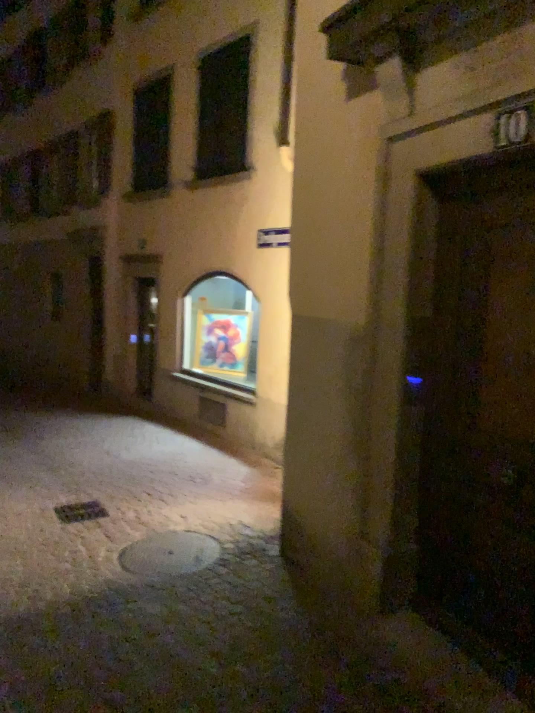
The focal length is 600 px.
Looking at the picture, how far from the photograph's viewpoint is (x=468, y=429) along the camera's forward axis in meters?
2.94

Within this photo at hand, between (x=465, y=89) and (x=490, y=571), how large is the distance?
2.18 meters

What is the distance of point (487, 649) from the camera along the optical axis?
281 cm

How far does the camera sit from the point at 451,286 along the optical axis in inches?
117

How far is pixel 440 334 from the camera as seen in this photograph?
3.01 meters

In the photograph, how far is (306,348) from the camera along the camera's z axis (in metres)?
3.85

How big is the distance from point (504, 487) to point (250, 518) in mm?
2598

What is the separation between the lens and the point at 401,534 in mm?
3195

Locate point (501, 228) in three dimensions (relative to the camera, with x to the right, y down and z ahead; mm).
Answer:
(1050, -537, 2676)

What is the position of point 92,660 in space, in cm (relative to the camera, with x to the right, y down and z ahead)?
(-84, 149, 288)

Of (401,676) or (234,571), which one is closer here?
(401,676)

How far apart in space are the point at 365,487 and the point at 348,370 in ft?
2.17

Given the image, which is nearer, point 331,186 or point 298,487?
point 331,186

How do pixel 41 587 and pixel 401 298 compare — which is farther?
pixel 41 587

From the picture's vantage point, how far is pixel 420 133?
2904mm

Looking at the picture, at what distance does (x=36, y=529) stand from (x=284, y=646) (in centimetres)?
244

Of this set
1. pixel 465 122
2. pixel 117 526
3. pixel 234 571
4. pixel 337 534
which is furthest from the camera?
pixel 117 526

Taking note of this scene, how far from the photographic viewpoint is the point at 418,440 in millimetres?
3094

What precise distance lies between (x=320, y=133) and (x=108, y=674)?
322 centimetres

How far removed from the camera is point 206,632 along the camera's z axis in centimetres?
314

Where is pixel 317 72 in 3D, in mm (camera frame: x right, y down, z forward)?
(325, -1755, 3805)

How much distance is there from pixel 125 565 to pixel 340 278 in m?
2.35

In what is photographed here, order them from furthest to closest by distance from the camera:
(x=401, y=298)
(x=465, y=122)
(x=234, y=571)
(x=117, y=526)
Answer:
(x=117, y=526) > (x=234, y=571) > (x=401, y=298) > (x=465, y=122)
